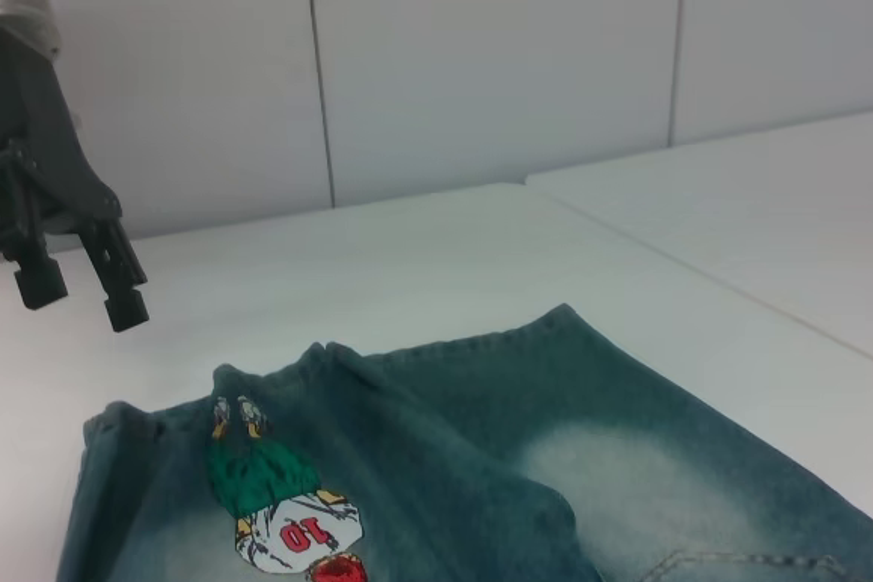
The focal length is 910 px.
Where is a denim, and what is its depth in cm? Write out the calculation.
Location: (587, 549)
Edge pixels: (71, 514), (863, 514)
Apparent span = 863 - 71 = 792 px
True span ≈ 35.9 cm
Depth = focal length × true span / apparent span = 910 × 35.9 / 792 = 41.2 cm
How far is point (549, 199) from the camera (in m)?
0.87
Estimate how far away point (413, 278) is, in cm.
70.7
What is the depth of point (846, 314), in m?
0.61
